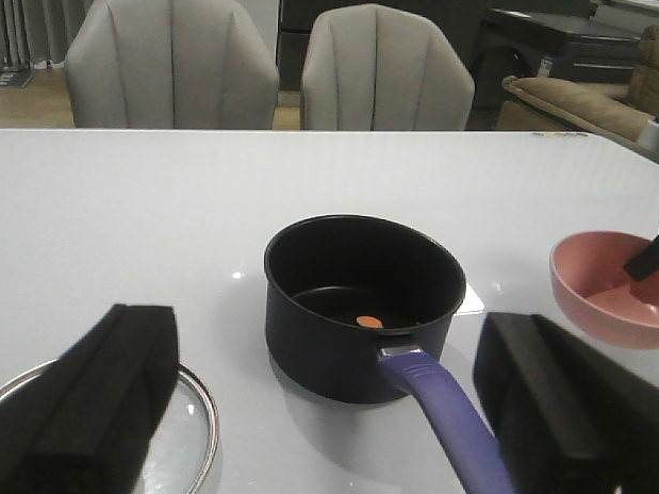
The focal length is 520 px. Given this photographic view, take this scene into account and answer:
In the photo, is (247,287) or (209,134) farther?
(209,134)

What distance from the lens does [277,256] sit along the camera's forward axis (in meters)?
0.462

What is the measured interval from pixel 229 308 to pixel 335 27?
3.407 ft

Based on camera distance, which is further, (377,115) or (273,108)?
(377,115)

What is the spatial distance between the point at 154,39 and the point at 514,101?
4.141 ft

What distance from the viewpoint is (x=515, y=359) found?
93mm

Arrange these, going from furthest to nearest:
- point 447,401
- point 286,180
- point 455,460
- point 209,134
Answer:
point 209,134 > point 286,180 > point 447,401 > point 455,460

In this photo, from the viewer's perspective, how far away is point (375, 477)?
1.224 feet

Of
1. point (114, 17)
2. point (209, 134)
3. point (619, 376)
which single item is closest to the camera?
point (619, 376)

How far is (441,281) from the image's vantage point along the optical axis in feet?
1.536

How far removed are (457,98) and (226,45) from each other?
61.3 cm

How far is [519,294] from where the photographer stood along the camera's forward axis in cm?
58.2

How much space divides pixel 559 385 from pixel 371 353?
0.299m

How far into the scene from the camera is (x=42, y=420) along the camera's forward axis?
0.072 m

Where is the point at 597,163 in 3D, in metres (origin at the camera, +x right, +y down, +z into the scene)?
(0.501, -0.157, 0.981)

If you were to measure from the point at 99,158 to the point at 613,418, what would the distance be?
2.614 ft

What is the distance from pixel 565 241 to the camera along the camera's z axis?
50.5 cm

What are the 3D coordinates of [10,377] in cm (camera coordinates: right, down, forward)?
(-24.9, 10.1, 41.3)

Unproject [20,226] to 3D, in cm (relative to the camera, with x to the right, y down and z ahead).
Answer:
(-34.7, -2.4, 59.0)

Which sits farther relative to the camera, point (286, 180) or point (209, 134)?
point (209, 134)

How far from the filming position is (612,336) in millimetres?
442

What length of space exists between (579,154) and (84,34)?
107.0 centimetres

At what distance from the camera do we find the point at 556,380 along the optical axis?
8.7 centimetres
